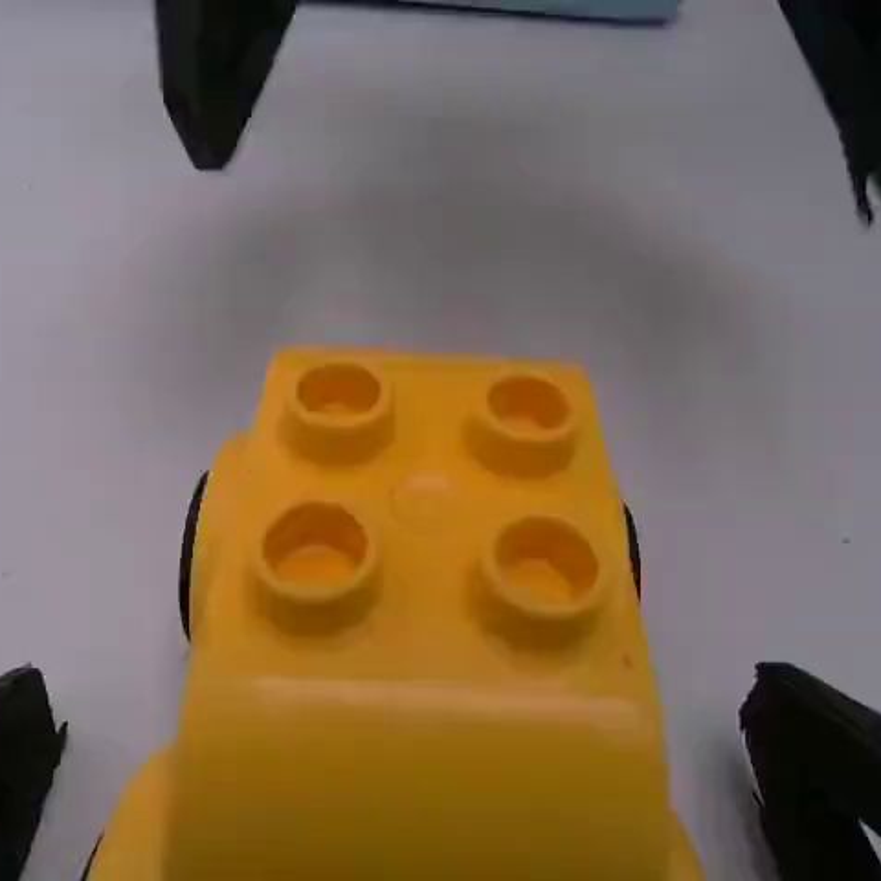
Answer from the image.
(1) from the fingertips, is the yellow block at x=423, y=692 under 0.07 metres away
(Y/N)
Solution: Y.
